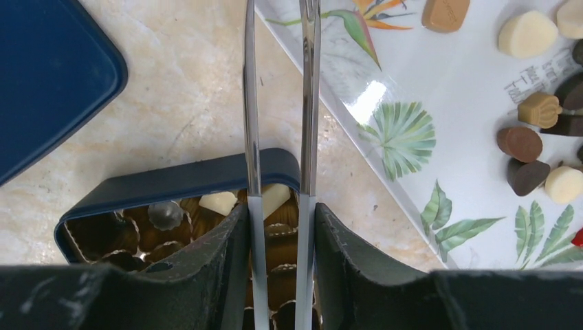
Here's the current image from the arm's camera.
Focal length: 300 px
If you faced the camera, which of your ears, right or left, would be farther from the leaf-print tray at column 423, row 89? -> right
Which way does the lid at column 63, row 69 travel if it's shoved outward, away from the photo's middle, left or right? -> left
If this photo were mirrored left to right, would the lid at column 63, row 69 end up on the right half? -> yes
